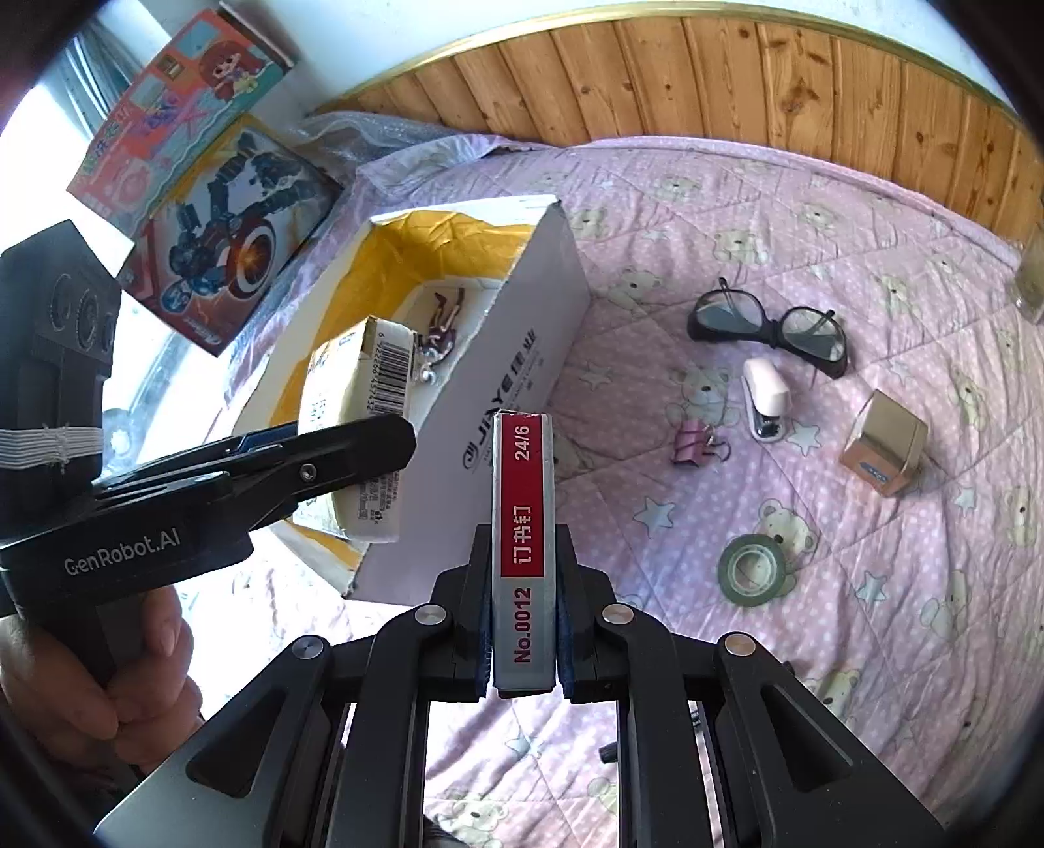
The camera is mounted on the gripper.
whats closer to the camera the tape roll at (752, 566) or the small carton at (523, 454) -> The small carton.
